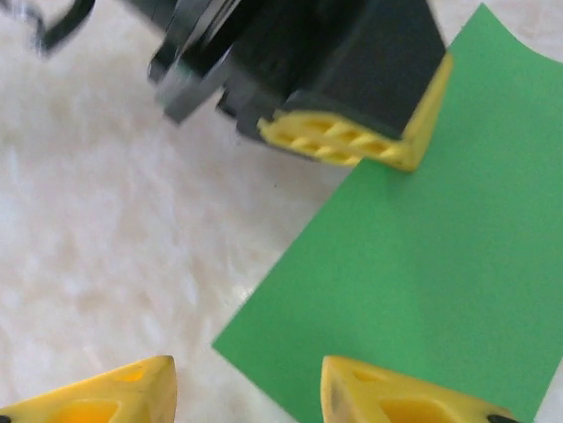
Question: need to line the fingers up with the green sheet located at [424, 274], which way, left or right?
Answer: right

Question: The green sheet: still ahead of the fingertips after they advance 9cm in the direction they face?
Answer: no

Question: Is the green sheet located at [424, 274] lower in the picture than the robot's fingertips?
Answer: no

